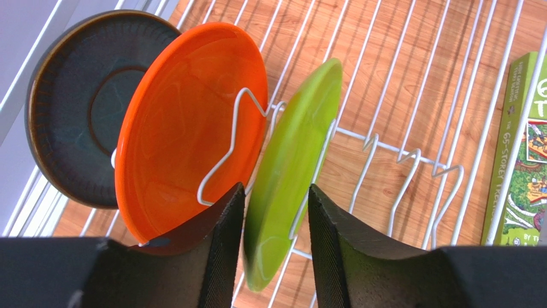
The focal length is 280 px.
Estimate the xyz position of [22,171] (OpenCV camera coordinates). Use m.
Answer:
(-0.261, 0.015, 0.280)

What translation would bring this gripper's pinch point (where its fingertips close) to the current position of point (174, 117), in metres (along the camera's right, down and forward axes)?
(-0.057, -0.041, 0.006)

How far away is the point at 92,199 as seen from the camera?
0.545 feet

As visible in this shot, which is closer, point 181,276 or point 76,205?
point 181,276

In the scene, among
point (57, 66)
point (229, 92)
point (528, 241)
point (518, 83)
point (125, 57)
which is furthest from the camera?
point (518, 83)

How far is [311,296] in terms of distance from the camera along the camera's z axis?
9.62 inches

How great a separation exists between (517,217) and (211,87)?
0.265 m

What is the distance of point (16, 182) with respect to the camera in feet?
0.915

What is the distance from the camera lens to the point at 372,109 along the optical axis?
27.1 cm

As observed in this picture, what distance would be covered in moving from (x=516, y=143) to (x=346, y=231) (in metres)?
0.247

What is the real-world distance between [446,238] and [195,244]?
0.257m

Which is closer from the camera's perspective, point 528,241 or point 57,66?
point 57,66

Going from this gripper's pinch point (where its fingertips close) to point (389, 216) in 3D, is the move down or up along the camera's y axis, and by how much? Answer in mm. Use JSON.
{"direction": "down", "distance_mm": 36}

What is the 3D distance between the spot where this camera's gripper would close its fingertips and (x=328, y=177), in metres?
0.122

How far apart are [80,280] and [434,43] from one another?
33.5 cm

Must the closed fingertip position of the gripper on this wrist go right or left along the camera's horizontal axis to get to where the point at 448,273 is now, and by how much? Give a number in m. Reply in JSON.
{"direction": "right", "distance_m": 0.021}

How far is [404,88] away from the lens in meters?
0.274

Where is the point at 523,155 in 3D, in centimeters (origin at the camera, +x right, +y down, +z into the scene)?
(21.3, -0.1, 23.7)

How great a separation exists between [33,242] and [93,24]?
0.155 metres

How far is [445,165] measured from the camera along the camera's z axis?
26.1cm

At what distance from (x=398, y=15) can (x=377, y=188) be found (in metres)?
0.182

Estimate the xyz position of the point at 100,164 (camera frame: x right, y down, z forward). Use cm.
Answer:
(-11.0, 0.5, 17.1)

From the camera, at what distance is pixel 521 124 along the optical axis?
9.45 inches

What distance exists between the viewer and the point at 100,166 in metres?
0.171

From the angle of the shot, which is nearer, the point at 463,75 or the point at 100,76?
the point at 100,76

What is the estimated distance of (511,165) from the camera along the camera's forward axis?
9.33 inches

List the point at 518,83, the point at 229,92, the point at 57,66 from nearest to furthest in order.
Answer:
the point at 57,66 < the point at 229,92 < the point at 518,83
